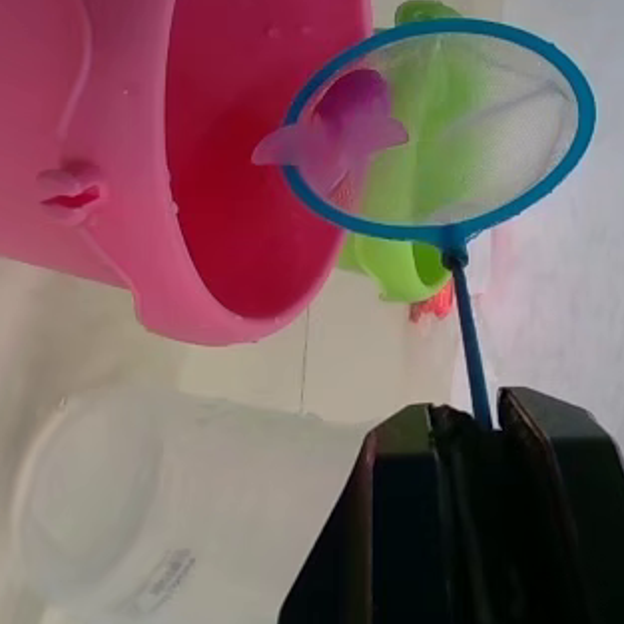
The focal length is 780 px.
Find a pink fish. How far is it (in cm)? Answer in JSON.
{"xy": [335, 124], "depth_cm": 16.8}
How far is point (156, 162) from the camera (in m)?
0.134
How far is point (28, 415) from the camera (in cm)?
24.2
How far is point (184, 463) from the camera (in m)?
0.237
